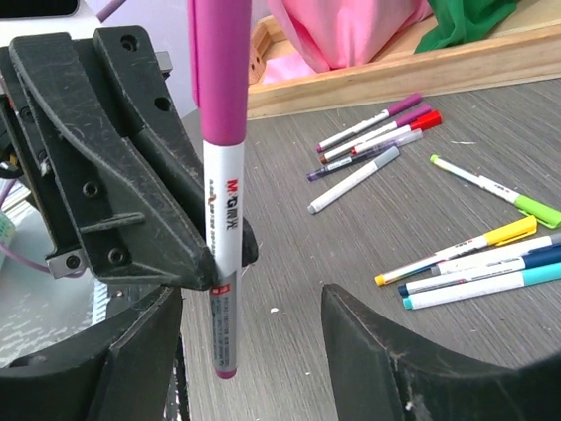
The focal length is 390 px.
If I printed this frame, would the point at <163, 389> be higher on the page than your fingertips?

nope

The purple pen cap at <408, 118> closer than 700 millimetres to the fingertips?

yep

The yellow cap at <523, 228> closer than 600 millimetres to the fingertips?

yep

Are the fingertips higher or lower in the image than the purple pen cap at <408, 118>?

lower

